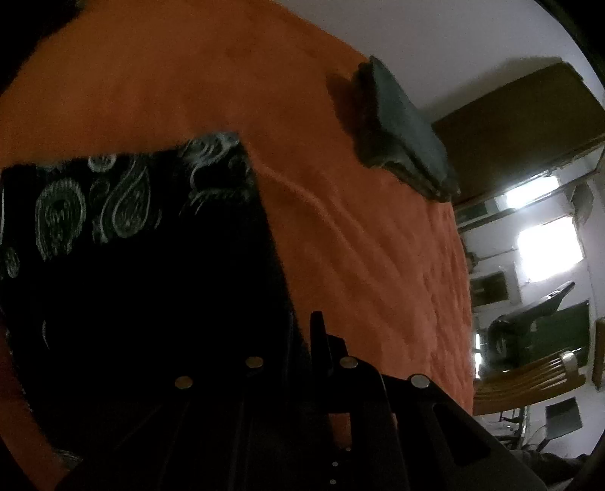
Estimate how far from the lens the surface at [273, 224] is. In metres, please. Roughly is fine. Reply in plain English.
It's roughly 0.21 meters from the lens.
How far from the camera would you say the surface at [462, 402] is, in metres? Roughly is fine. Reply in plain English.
Somewhere near 0.43 meters.
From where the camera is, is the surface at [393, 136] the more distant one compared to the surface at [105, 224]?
Yes
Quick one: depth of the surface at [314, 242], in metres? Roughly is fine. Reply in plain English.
Roughly 0.23 meters.
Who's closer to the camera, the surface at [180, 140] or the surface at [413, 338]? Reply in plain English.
The surface at [180, 140] is nearer the lens.
